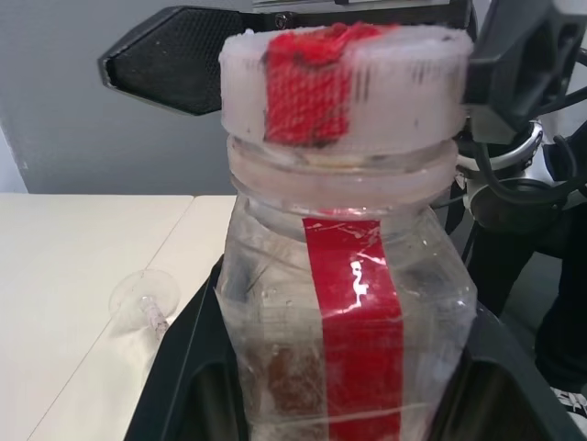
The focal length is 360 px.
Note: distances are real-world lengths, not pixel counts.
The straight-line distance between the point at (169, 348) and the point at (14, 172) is 89.1 centimetres.
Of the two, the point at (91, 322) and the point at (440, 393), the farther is the point at (91, 322).
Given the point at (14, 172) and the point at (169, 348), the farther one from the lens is the point at (14, 172).
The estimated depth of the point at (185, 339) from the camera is 6.3 centimetres.
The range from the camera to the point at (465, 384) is 6.2 centimetres.
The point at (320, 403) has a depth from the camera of 6.1 centimetres.
